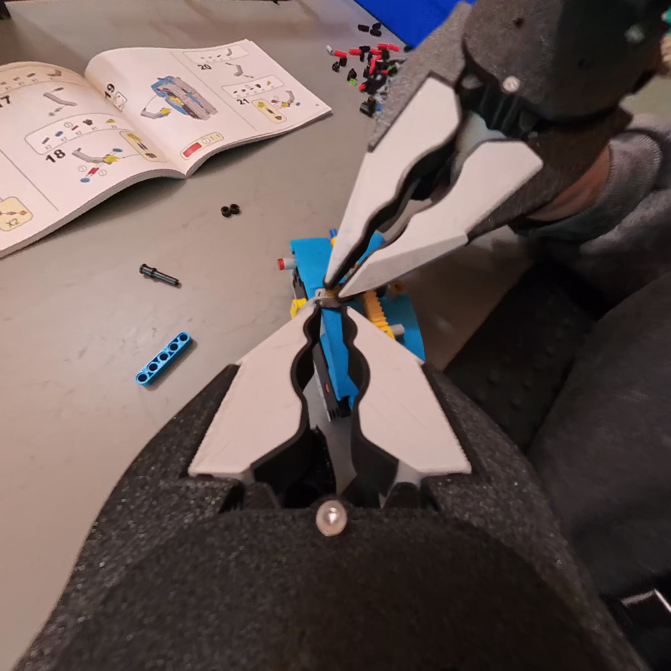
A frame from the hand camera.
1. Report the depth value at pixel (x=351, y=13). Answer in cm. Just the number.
40.5
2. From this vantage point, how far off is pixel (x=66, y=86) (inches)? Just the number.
8.4
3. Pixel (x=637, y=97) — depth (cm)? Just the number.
57.2
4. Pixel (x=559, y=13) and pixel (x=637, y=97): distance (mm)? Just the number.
783
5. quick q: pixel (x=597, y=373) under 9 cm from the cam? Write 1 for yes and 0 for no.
0
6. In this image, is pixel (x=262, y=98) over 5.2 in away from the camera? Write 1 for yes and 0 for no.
1
